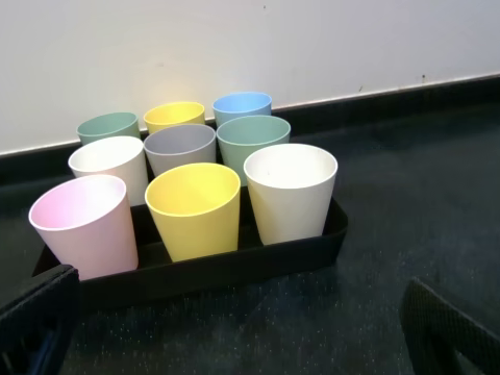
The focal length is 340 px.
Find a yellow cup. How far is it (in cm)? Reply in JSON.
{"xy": [192, 194], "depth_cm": 31.9}
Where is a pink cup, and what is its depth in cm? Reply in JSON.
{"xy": [65, 209], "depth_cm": 30.7}
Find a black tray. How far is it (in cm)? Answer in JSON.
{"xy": [161, 279], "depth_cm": 27.7}
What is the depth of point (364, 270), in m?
0.295
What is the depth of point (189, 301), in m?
0.287
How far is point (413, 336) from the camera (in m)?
0.092
